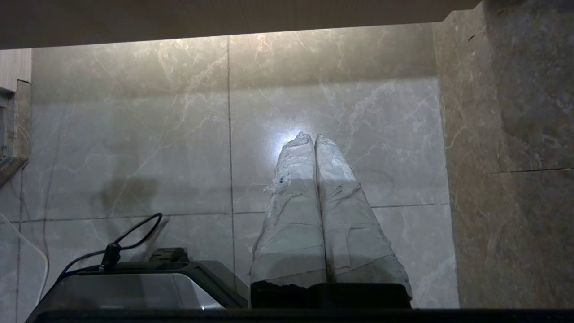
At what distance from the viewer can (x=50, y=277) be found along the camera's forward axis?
2.561ft

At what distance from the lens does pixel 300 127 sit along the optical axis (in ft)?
2.594

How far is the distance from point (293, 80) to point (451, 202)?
532 millimetres

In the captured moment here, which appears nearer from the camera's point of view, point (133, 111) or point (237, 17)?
point (237, 17)

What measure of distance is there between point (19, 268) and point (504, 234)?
119.6 centimetres

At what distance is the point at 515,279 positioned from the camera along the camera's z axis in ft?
1.760

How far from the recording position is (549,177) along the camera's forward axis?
0.453m

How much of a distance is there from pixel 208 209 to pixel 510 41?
75.3cm

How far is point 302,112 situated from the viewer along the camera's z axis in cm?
79.3

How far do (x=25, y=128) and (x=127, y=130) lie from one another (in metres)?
0.295

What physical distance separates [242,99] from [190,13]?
0.990 feet

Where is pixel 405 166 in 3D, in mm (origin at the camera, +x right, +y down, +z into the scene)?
(312, 11, 768)

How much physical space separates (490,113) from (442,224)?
0.314 m

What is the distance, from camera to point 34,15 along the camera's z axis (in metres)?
0.513

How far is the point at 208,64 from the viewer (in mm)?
820

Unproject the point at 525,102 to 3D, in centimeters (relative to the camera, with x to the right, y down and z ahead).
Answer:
(40.5, -10.2, 48.6)

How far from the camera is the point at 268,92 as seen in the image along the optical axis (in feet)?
2.635

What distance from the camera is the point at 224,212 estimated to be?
77.8 centimetres

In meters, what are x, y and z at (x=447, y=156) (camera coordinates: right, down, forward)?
(0.419, -0.015, 0.755)

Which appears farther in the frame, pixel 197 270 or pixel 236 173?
pixel 236 173

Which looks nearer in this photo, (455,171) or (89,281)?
(89,281)
